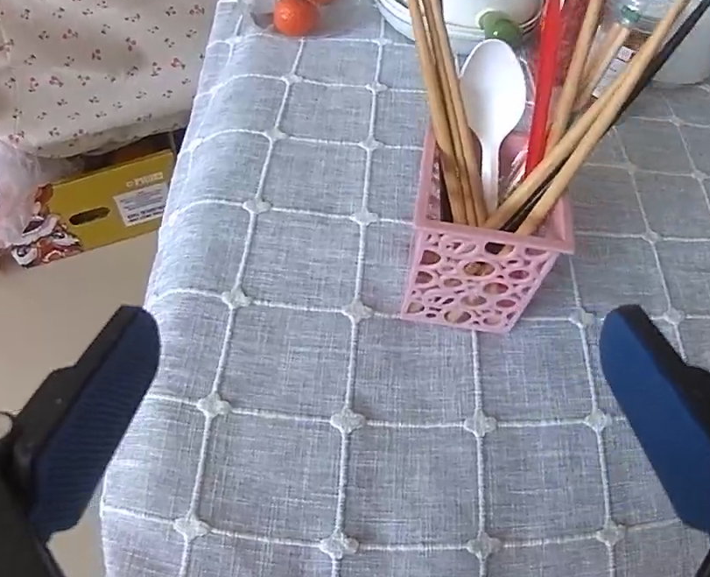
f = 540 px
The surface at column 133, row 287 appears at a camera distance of 67.3 cm.
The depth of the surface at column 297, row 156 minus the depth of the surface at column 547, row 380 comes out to 8.0 cm.
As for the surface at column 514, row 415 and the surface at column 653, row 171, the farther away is the surface at column 653, row 171.
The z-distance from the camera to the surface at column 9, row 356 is 60.0 cm.
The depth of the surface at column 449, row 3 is 40.4 cm.
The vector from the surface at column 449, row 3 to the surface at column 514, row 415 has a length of 33.3 cm.
